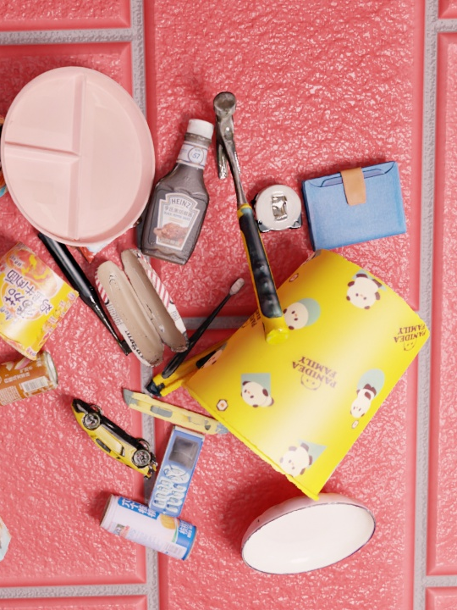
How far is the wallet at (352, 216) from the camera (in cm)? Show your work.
Edge pixels: (306, 216), (402, 196)
Real span ≈ 13.4 cm
Span in pixels = √((402 − 306)² + (216 − 196)²) = 98 px
Focal length ≈ 780 px
Distance from the camera = focal length × real span ÷ span in pixels = 780 × 13.4 ÷ 98 = 106.7 cm
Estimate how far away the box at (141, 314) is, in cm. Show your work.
Edge pixels: (107, 260), (162, 360)
Real span ≈ 15.7 cm
Span in pixels = √((162 − 107)² + (360 − 260)²) = 114 px
Distance from the camera = focal length × real span ÷ span in pixels = 780 × 15.7 ÷ 114 = 107.4 cm
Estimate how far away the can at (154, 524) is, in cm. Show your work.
Edge pixels: (105, 509), (192, 545)
Real span ≈ 13.7 cm
Span in pixels = √((192 − 105)² + (545 − 509)²) = 94 px
Distance from the camera = focal length × real span ÷ span in pixels = 780 × 13.7 ÷ 94 = 113.7 cm
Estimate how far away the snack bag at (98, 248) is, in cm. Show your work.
Edge pixels: (78, 250), (140, 221)
Real span ≈ 9.5 cm
Span in pixels = √((140 − 78)² + (250 − 221)²) = 68 px
Distance from the camera = focal length × real span ÷ span in pixels = 780 × 9.5 ÷ 68 = 109.0 cm
